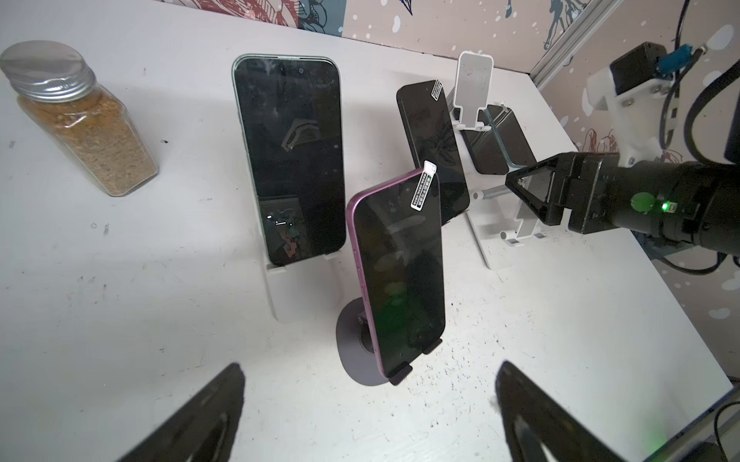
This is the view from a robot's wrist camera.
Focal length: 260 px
To pick up the black phone at <286, 89>, how wide is it across (cm)?
about 6.9 centimeters
Using depth, how far is the small white printed label at <430, 169> from the round-based stand at <353, 332> (cm)?
about 18.1 centimeters
what is distance between the purple-edged phone at <394, 231> and the black phone at <286, 89>
Answer in cm.
about 11.4 centimeters
